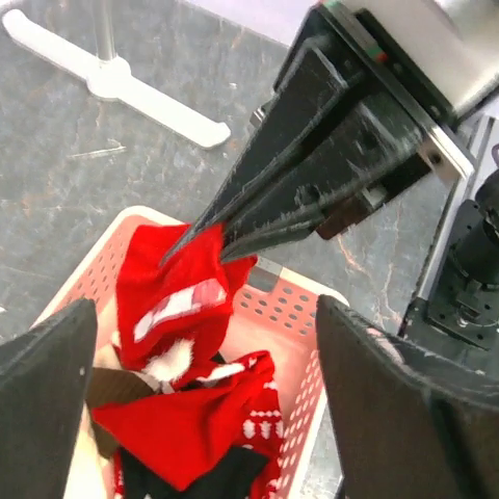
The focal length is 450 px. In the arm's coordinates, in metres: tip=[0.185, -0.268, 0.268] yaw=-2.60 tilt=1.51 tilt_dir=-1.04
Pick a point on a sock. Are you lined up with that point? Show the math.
Sock: pixel (175, 296)
Where the gripper would land, going straight down: (180, 449)
Offset right in the picture ~ -0.010 m
Offset up in the picture ~ 0.024 m
Picture right, in the arm's axes = (cos(yaw), sin(yaw)) = (cos(-2.60), sin(-2.60)) = (-0.857, -0.516)
Picture up, in the arm's axes = (-sin(yaw), cos(yaw)) = (0.516, -0.857)
Move = offset right * picture right + offset up * picture up = -0.010 * (-0.857, -0.516) + 0.024 * (0.516, -0.857) = (0.021, -0.015) m
Goal = tip + move = (0.185, -0.268) + (0.021, -0.015) = (0.206, -0.283) m
Distance to move = sqrt(0.021**2 + (-0.015)**2) = 0.026 m
Lined up (within 0.02 m)? 0.026 >= 0.02, so no
